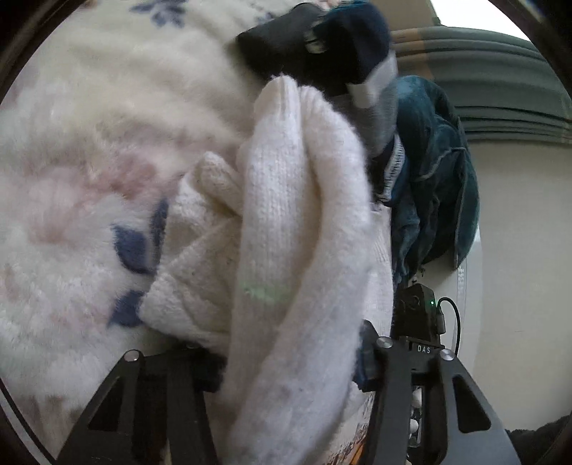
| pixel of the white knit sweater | 297,215 |
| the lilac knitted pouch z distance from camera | no lilac knitted pouch visible |
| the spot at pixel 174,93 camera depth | 90 mm |
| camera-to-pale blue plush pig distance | no pale blue plush pig in this image |
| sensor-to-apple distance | not in frame |
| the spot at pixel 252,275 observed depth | 70 mm |
